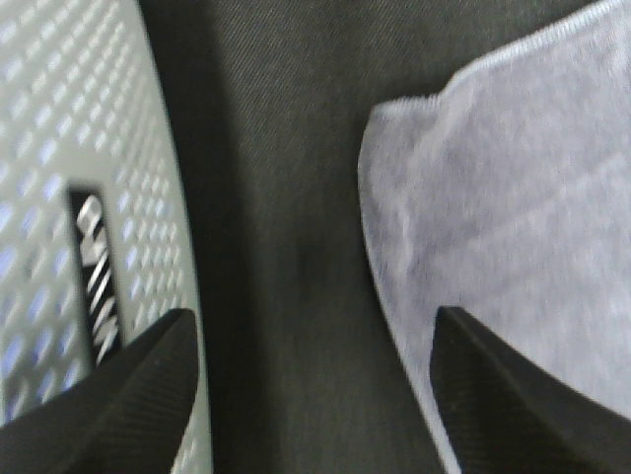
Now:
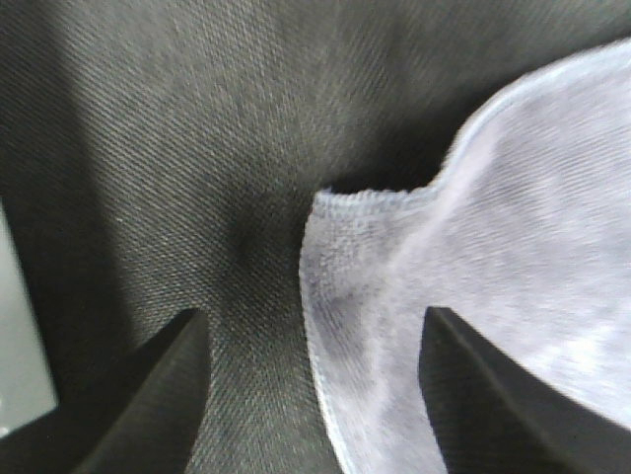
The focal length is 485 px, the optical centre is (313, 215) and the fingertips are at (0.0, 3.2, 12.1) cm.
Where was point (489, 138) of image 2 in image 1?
[471, 87]
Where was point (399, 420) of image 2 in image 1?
[420, 275]
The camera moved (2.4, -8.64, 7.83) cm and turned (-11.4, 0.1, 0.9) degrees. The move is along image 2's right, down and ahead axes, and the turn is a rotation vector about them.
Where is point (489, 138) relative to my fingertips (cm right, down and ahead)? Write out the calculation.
Same point in image 1: (471, 87)
Lens distortion: small
Corrected for the turn = (471, 87) rotated by (11.4, -0.1, -0.9) degrees = (479, -26)
Disparity in y = -26 - 138 = -164 px
Pixels from centre = -26 - 215 = -241 px
Depth = (focal length * move down - pixels from centre * move ahead) / disparity = (485 * (-8.64) - (-241) * 7.83) / (-164) = (-4190.4 - (-1887.03)) / (-164) = -2303.37 / (-164) = 14.0 cm
Right of the camera = (x - centre x) * depth / focal length = (489 - 313) * 14.0 / 485 = 5.1 cm
Down from the camera = (y - centre y) * depth / focal length = (138 - 215) * 14.0 / 485 = -2.2 cm
From the fingertips = (right, down, depth) - fingertips = (5.1, -2.2, 14.0) - (0.0, 3.2, 12.1) = (5.1, -5.4, 1.9) cm
Would the fingertips close on that exact spot? no
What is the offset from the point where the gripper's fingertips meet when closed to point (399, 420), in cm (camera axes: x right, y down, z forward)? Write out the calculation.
Same point in image 1: (420, 275)
Lens distortion: small
Corrected for the turn = (420, 275) rotated by (11.4, -0.1, -0.9) degrees = (419, 176)
Disparity in y = 176 - 420 = -244 px
Pixels from centre = 176 - 215 = -39 px
Depth = (focal length * move down - pixels from centre * move ahead) / disparity = (485 * (-8.64) - (-39) * 7.83) / (-244) = (-4190.4 - (-305.37)) / (-244) = -3885.03 / (-244) = 15.9 cm
Right of the camera = (x - centre x) * depth / focal length = (399 - 313) * 15.9 / 485 = 2.8 cm
Down from the camera = (y - centre y) * depth / focal length = (420 - 215) * 15.9 / 485 = 6.7 cm
From the fingertips = (right, down, depth) - fingertips = (2.8, 6.7, 15.9) - (0.0, 3.2, 12.1) = (2.8, 3.5, 3.8) cm
Would the fingertips close on that exact spot? no
